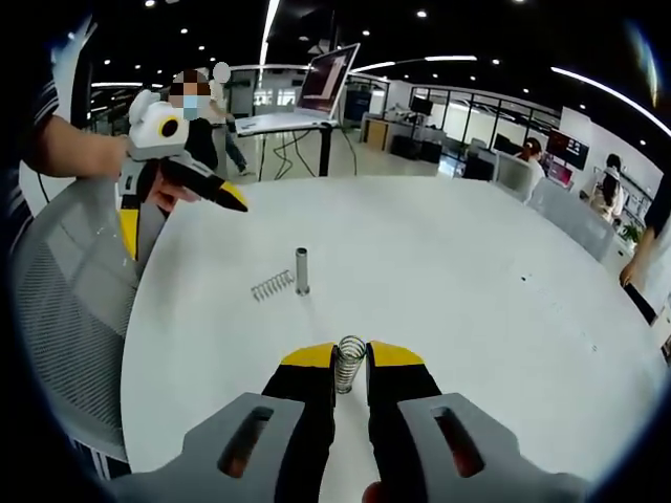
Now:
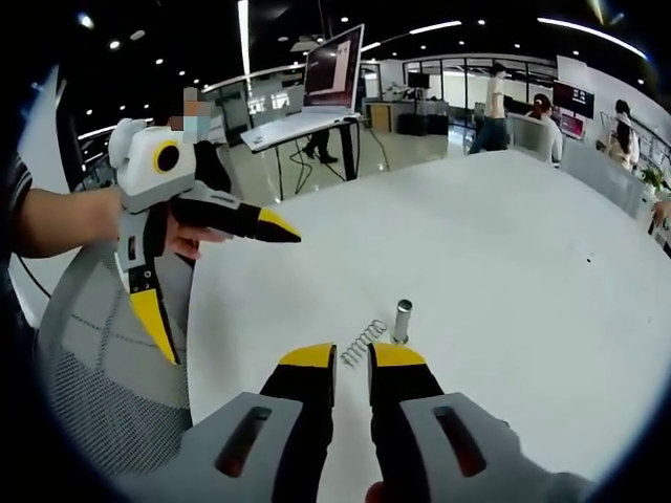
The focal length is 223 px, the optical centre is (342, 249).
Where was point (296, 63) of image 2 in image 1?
[309, 65]
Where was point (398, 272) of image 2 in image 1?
[324, 248]
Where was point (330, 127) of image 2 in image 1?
[310, 128]
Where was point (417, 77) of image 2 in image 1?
[422, 103]
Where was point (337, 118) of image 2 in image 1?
[315, 121]
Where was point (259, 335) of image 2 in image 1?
[201, 272]
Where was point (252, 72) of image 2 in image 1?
[266, 64]
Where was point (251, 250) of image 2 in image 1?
[215, 214]
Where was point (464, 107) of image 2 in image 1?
[461, 141]
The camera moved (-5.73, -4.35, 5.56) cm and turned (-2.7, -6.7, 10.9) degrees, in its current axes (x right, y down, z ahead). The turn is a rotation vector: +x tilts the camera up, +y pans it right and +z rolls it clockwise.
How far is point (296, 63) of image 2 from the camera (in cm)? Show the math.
Match in image 1: (309, 65)
Lens distortion: too large to triangulate
Depth ≈ 357.5 cm
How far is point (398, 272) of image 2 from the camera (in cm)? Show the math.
Match in image 1: (324, 248)
Lens distortion: small
Without the rotation = (324, 248) rotated by (2.7, 6.7, -10.9) degrees = (349, 238)
Disparity in x = 349 - 398 = -49 px
Pixels from centre = 349 - 342 = 7 px
Depth = (focal length * move right - pixels from centre * move ahead) / disparity = (223 * (-5.73) - 7 * 5.56) / (-49) = (-1277.79 - 38.92) / (-49) = -1316.71 / (-49) = 26.9 cm
